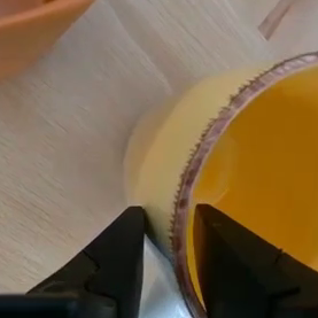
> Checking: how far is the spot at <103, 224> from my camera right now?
18.6 centimeters
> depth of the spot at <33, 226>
17.2 centimeters
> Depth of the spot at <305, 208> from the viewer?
16.3 centimeters
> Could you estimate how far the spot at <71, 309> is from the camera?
3.4 centimeters
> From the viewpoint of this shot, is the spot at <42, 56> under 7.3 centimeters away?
no
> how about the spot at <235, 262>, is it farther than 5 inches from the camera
no
